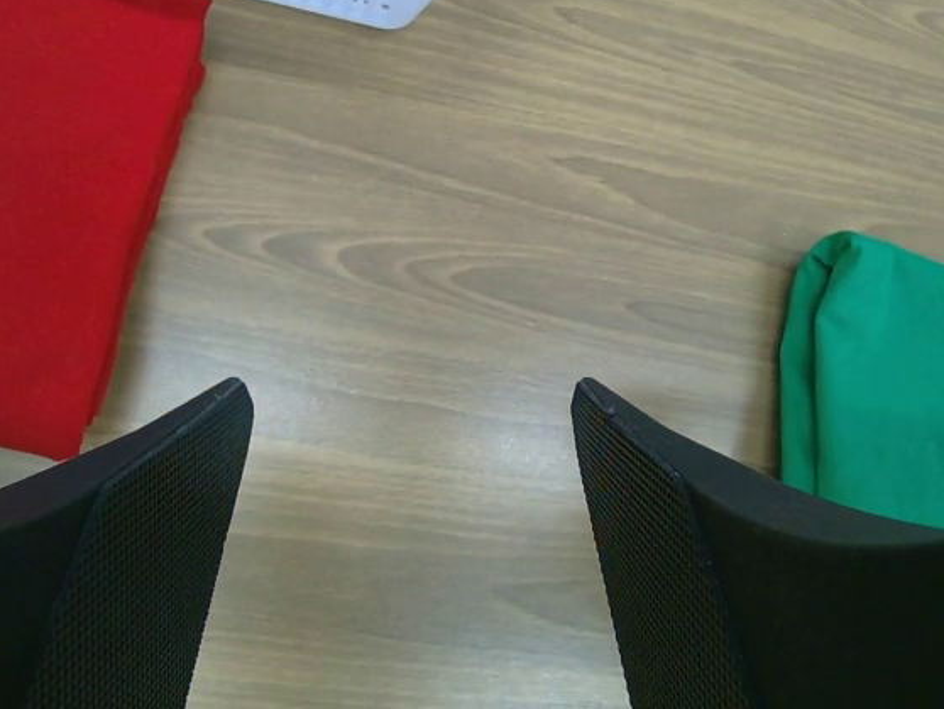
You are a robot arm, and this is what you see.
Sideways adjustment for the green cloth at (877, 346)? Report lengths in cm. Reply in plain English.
The arm's lateral step to align the jaws with the green cloth is 25.1 centimeters right.
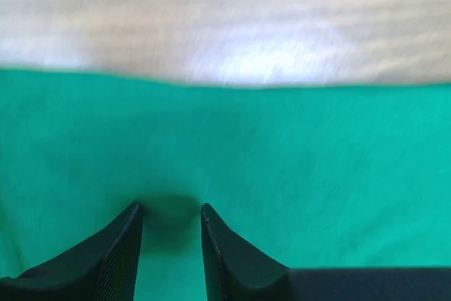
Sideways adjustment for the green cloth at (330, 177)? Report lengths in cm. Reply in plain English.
The arm's lateral step to align the jaws with the green cloth is 7.9 centimeters right.
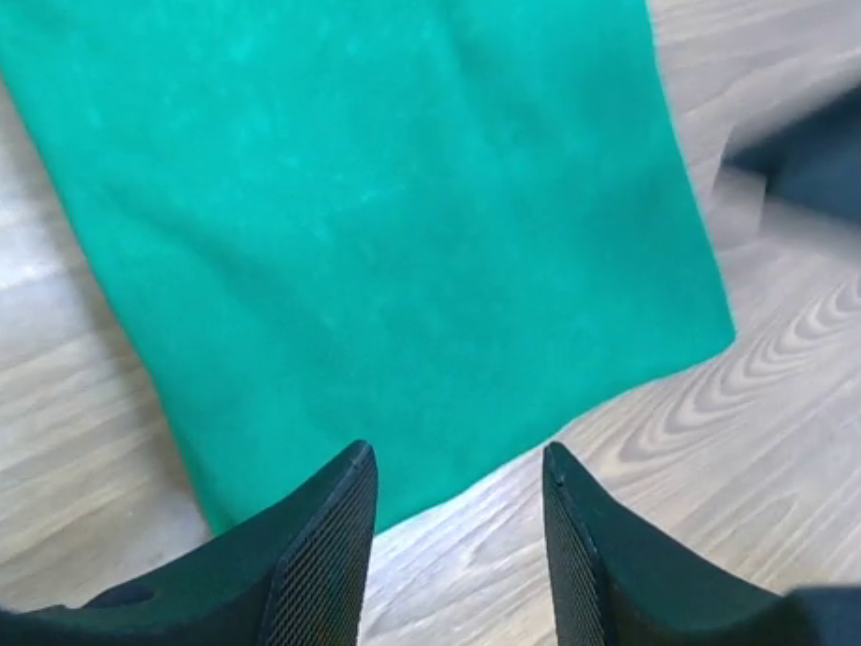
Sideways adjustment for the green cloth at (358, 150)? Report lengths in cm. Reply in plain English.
The arm's lateral step to align the jaws with the green cloth is 3.5 centimeters left.
